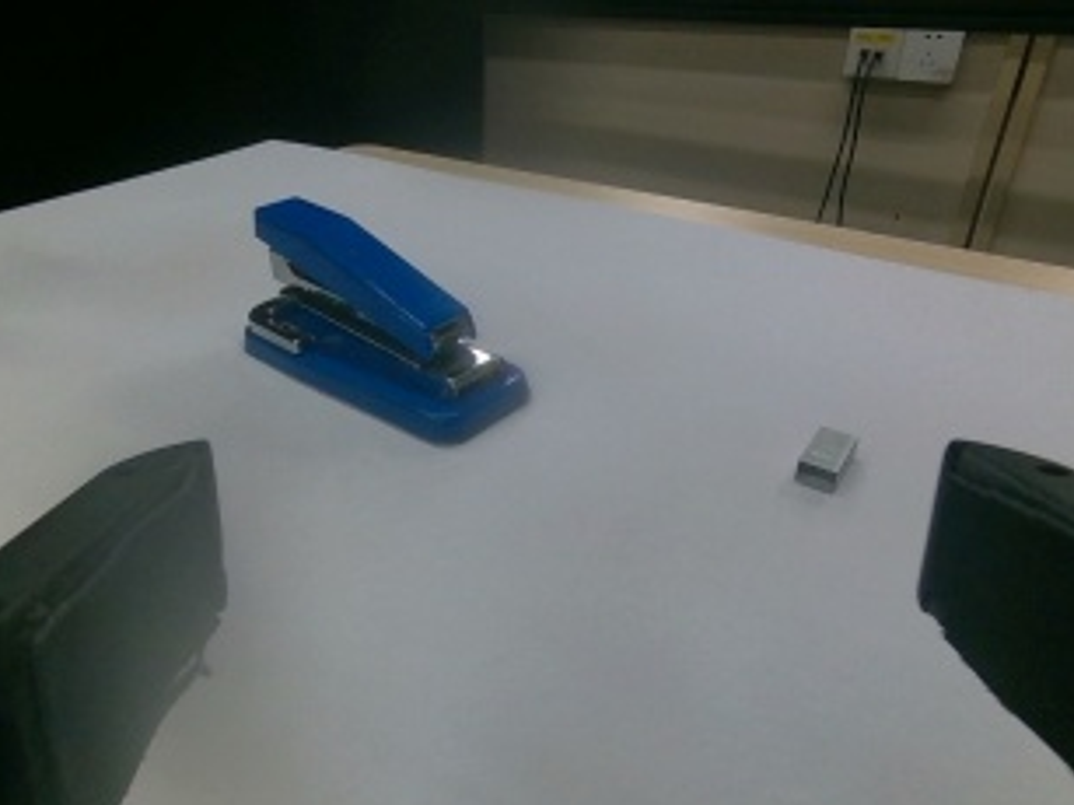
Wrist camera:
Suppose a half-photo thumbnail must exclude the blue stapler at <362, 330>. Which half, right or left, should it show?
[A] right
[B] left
A
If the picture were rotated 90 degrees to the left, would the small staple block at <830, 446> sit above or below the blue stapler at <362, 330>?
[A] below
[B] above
B
